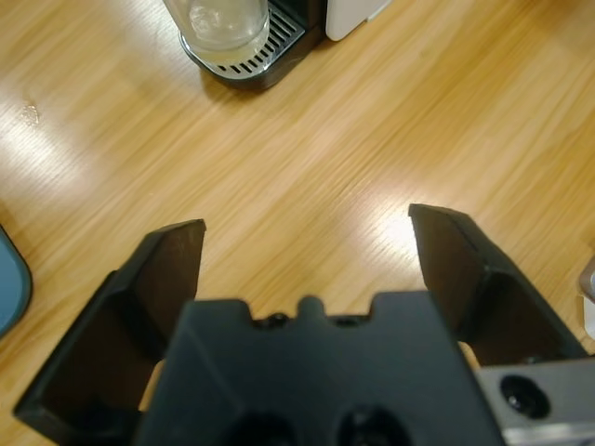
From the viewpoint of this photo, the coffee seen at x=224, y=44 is 18.9 cm away.
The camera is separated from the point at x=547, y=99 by 23.3 cm.
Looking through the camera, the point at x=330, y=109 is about 23.0 cm away.
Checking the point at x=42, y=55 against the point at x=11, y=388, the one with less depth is the point at x=11, y=388.
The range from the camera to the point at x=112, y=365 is 6.9 cm.
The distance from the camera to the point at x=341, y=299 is 20.7 cm.
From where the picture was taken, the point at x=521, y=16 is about 24.6 cm away.
